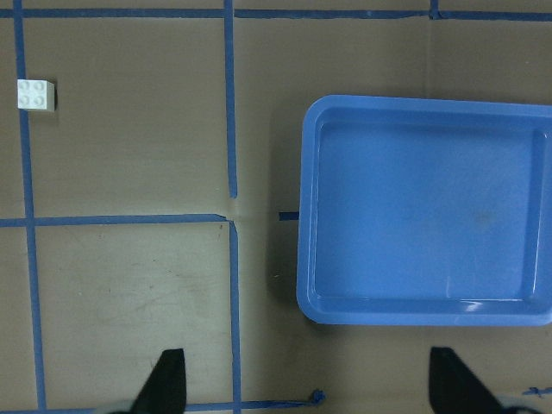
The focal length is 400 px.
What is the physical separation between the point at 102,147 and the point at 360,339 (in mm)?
364

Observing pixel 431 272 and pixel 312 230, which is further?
pixel 431 272

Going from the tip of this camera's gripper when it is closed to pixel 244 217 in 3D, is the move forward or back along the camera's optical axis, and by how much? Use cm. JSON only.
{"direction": "forward", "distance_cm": 29.2}

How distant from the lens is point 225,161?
447mm

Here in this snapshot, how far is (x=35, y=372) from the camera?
1.486 ft

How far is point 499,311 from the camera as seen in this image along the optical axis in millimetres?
457

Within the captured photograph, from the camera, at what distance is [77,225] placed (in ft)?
1.457

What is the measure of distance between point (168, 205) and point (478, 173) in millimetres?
353

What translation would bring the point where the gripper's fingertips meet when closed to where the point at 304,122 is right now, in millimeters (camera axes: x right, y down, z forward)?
(15, -146, 251)

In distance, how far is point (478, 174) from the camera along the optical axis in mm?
458

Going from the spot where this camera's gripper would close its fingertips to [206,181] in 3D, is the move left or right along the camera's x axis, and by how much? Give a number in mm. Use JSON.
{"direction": "left", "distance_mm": 92}

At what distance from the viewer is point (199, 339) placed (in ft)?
1.505

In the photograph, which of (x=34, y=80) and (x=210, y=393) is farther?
(x=210, y=393)

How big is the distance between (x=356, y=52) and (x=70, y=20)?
0.313 m

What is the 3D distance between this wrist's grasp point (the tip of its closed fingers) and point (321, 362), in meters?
0.332

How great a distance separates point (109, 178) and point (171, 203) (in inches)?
2.87

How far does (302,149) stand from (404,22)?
0.621 ft

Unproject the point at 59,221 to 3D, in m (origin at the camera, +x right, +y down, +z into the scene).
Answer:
(-0.242, 0.014, 0.443)

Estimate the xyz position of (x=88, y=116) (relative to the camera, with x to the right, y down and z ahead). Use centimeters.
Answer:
(-20.7, -10.0, 43.7)

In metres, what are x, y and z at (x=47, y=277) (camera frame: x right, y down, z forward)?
(-0.258, 0.077, 0.447)

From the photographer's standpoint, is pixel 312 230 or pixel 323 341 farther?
pixel 323 341

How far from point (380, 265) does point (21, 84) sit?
0.438 metres

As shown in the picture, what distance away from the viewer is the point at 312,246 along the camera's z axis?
440 mm

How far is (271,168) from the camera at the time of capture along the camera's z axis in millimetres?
449

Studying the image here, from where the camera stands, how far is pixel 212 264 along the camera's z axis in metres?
0.454
